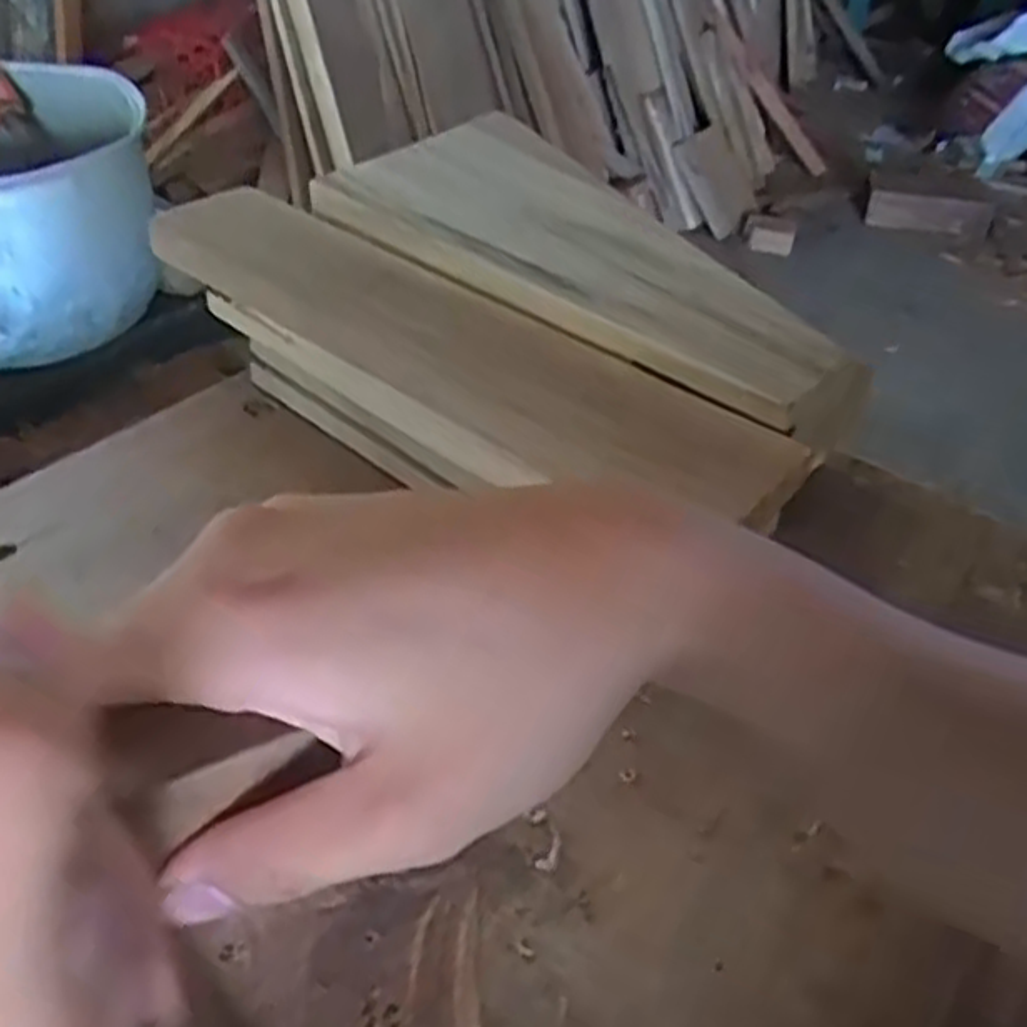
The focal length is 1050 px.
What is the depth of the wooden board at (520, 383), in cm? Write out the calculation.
Edge pixels: (148, 233), (777, 524)
Actual size ≈ 33.4 cm
Apparent size = √((777 − 148)² + (524 − 233)²) = 693 px
Depth = focal length × actual size ÷ apparent size = 1050 × 33.4 ÷ 693 = 50.6 cm
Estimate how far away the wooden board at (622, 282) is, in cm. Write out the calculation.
Edge pixels: (330, 172), (856, 420)
Actual size ≈ 30.8 cm
Apparent size = √((856 − 330)² + (420 − 172)²) = 582 px
Depth = focal length × actual size ÷ apparent size = 1050 × 30.8 ÷ 582 = 55.6 cm
